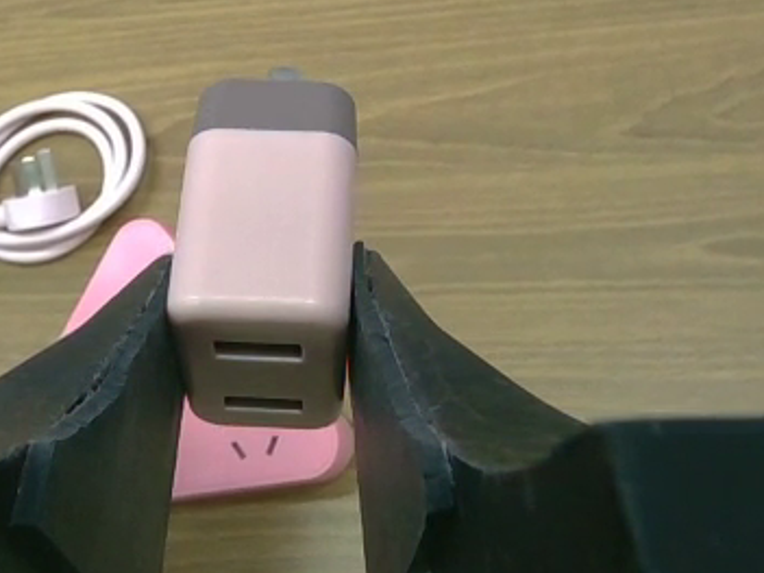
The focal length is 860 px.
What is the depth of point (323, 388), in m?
0.131
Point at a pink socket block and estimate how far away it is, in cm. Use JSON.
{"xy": [223, 460], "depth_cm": 33.2}
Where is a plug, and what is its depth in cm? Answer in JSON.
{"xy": [44, 201], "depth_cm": 42.0}
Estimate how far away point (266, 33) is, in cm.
47.6
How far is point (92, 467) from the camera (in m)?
0.086
